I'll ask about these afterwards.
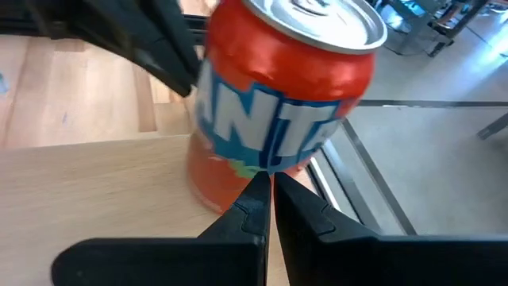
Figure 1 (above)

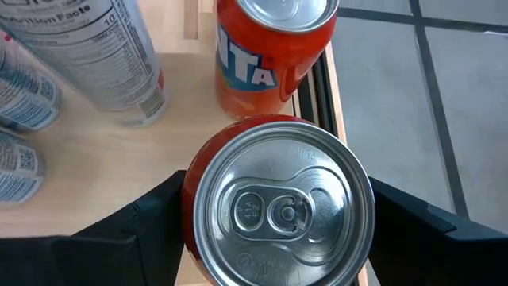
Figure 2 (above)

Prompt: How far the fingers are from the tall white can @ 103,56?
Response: 0.100 meters.

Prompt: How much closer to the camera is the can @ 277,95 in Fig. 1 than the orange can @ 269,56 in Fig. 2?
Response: 0.043 meters.

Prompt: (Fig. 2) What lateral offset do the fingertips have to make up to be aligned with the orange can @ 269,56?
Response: 0.002 meters left.

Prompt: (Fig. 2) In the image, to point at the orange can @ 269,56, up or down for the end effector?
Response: Up.

